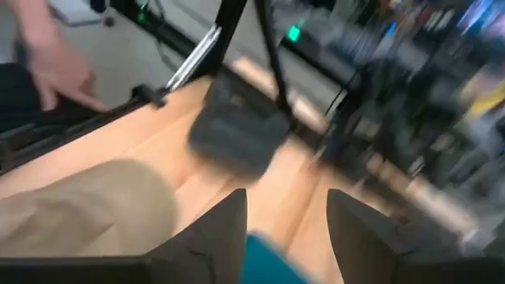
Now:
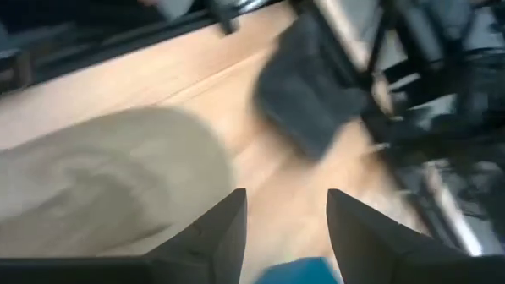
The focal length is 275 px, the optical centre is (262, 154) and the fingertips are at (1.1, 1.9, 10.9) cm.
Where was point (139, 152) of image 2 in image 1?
[91, 187]
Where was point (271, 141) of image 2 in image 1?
[210, 172]
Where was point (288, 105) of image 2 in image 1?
[217, 140]
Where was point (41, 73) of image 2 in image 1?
[20, 158]
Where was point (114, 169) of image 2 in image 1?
[71, 198]
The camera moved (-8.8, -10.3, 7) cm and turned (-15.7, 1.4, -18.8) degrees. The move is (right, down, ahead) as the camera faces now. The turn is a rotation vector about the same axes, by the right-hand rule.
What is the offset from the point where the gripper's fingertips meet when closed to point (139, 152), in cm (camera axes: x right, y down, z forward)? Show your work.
In image 1: (91, 187)
Lens distortion: small
Without the rotation = (91, 187) rotated by (15.7, -1.4, 18.8) degrees = (87, 51)
Shift in y = 51 - 152 = -101 px
Pixels from centre = 51 - 154 = -103 px
Depth = (focal length · move down - pixels from centre · move ahead) / shift = (275 · (-10.3) - (-103) · 7) / (-101) = (-2832.5 - (-721)) / (-101) = -2111.5 / (-101) = 20.9 cm
Right of the camera = (x - centre x) · depth / focal length = (139 - 262) · 20.9 / 275 = -9.3 cm
Down from the camera = (y - centre y) · depth / focal length = (152 - 154) · 20.9 / 275 = -0.2 cm
From the fingertips = (right, down, depth) - fingertips = (-9.3, -0.2, 20.9) - (1.1, 1.9, 10.9) = (-10.4, -2.1, 10.0) cm
If I closed now, would that point be between the fingertips? no
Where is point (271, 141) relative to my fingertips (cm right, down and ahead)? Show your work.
In image 1: (210, 172)
Lens distortion: small
Without the rotation = (210, 172) rotated by (15.7, -1.4, 18.8) degrees = (211, 77)
Shift in y = 77 - 141 = -64 px
Pixels from centre = 77 - 154 = -77 px
Depth = (focal length · move down - pixels from centre · move ahead) / shift = (275 · (-10.3) - (-77) · 7) / (-64) = (-2832.5 - (-539)) / (-64) = -2293.5 / (-64) = 35.8 cm
Right of the camera = (x - centre x) · depth / focal length = (271 - 262) · 35.8 / 275 = 1.2 cm
Down from the camera = (y - centre y) · depth / focal length = (141 - 154) · 35.8 / 275 = -1.7 cm
From the fingertips = (right, down, depth) - fingertips = (1.2, -1.7, 35.8) - (1.1, 1.9, 10.9) = (0.1, -3.6, 24.9) cm
If I closed now, would that point be between the fingertips? no
